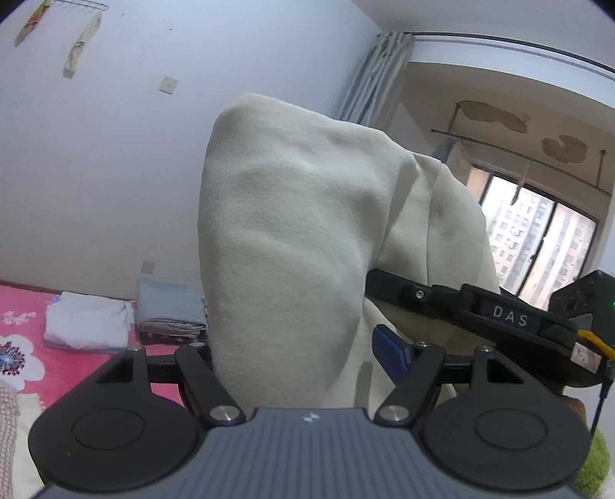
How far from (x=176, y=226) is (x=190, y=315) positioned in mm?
898

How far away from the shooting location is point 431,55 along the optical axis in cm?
142.6

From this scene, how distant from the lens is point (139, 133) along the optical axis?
4.023ft

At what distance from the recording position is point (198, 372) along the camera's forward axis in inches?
3.09

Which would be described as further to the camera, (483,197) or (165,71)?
(483,197)

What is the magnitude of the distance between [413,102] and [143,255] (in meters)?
2.442

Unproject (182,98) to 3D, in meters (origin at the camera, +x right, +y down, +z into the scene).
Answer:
(-0.698, -0.914, 1.289)

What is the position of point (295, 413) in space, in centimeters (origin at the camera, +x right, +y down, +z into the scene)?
(-0.3, 3.6, 6.3)

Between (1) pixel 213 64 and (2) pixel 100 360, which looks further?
(1) pixel 213 64

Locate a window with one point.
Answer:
[538, 238]

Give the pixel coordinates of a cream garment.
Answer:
(292, 238)

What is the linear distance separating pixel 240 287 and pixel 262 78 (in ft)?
5.942

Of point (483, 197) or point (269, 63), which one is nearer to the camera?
point (269, 63)

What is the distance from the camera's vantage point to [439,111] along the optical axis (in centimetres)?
228.5

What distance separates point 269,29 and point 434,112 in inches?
67.73

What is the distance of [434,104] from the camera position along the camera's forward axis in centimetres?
221.9

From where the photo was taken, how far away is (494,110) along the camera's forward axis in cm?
187.0

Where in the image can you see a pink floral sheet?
(23, 307)

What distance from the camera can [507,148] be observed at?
7.255 ft

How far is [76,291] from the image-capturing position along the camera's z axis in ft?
4.464
